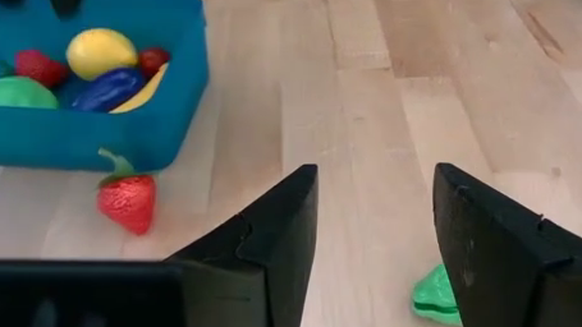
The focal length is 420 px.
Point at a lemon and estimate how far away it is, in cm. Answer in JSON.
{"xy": [101, 53], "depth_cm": 30.0}
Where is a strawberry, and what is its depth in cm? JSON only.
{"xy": [127, 189], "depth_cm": 23.2}
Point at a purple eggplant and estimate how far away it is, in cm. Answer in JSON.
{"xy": [115, 86], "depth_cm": 28.4}
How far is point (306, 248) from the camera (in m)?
0.09
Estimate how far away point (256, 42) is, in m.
0.37
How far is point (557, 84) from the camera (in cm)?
33.7
